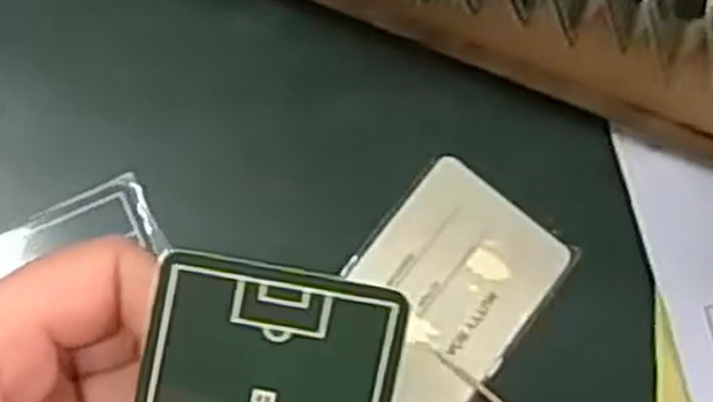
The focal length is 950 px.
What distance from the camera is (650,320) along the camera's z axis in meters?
0.342

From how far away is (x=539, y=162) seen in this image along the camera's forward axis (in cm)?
34.2

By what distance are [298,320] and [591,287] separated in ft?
0.535

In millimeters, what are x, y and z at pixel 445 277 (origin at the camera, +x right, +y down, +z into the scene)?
(28, 25, 329)

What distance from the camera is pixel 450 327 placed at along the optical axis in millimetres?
328

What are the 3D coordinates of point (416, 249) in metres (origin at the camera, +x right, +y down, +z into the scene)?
(0.018, 0.015, 0.329)

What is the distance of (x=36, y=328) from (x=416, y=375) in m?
0.157

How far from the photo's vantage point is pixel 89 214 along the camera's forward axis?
30.1 cm

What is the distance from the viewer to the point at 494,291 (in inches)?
13.08

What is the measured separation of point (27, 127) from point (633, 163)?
0.685ft

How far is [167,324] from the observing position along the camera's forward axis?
0.649 feet

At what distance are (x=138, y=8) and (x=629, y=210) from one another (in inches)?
7.18

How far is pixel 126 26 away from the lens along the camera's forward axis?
32.7 centimetres

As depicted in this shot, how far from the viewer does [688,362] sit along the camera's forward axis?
34.1cm

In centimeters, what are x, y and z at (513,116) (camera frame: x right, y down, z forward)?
(5.2, -3.0, 34.2)

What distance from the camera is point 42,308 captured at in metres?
0.195
